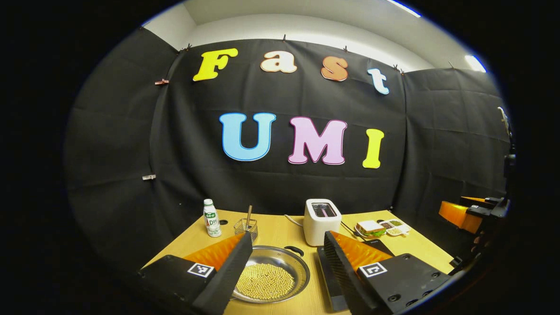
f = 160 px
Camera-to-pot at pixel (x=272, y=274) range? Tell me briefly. The camera is 359 mm from the pot at pixel (x=272, y=274).
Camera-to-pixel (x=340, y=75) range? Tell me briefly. The camera is 885 mm from pixel (x=340, y=75).
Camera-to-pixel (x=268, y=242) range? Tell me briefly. The camera is 569 mm from pixel (x=268, y=242).
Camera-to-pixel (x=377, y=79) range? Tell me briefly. The camera is 881 mm from pixel (x=377, y=79).
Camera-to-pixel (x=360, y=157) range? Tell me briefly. The camera is 916 mm from pixel (x=360, y=157).
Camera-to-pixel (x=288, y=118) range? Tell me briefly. The camera is 893 mm from pixel (x=288, y=118).
